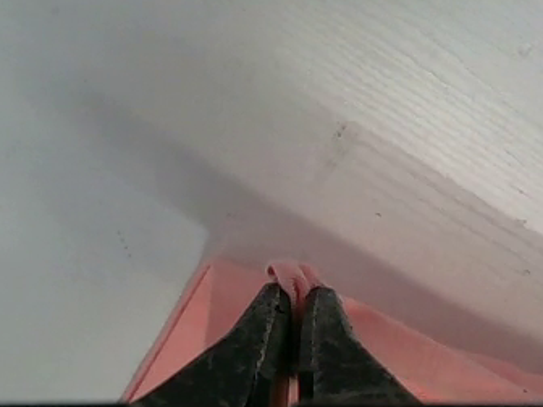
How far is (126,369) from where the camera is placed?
0.236 meters

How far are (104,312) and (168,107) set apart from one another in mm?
77

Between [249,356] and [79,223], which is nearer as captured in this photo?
[249,356]

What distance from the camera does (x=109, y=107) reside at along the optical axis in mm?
216

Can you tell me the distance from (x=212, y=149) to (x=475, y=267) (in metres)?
0.104

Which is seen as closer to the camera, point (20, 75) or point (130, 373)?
point (20, 75)

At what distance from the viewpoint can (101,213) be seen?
0.224 metres

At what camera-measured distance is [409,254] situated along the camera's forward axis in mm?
227

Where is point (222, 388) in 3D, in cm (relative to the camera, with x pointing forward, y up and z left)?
(8.6, -2.5, 0.7)

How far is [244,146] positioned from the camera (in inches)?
8.61

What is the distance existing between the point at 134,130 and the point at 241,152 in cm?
3.6

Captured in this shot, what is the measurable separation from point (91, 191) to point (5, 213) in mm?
30

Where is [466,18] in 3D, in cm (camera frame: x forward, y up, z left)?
(21.0, 6.2, -6.5)

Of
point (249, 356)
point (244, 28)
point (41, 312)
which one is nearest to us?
point (249, 356)

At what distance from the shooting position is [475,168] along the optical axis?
22.0 centimetres

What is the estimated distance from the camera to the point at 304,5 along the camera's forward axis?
0.686 ft

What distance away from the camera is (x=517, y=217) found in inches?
8.81

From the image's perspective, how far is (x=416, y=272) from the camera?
228 mm

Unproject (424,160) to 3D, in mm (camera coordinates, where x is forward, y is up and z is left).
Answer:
(220, 15, -54)

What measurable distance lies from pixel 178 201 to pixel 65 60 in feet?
0.190

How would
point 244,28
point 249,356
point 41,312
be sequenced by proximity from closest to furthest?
point 249,356
point 244,28
point 41,312

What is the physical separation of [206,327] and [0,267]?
0.074 metres

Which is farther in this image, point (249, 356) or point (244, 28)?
point (244, 28)
